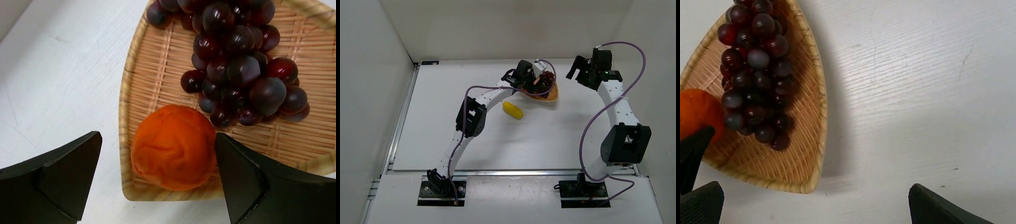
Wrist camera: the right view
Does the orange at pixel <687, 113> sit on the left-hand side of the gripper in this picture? Yep.
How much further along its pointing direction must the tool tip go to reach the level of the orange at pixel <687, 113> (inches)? The orange at pixel <687, 113>: 6.0 inches.
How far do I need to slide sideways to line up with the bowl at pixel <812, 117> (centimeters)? Just about 1.1 centimeters left.
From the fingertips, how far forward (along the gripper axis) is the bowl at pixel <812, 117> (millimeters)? About 156 millimeters along the axis.
